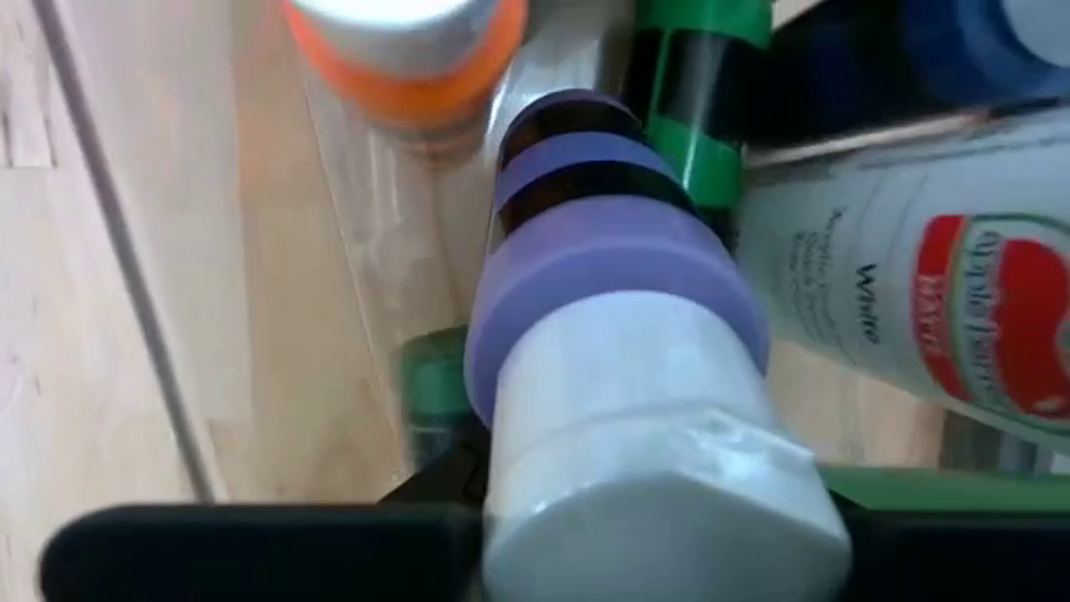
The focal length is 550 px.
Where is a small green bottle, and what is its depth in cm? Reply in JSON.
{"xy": [699, 42], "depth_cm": 12.2}
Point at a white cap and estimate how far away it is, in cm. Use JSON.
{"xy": [659, 502], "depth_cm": 4.7}
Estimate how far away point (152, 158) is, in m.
0.148
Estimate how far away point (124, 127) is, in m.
0.146
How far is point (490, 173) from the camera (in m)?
0.160
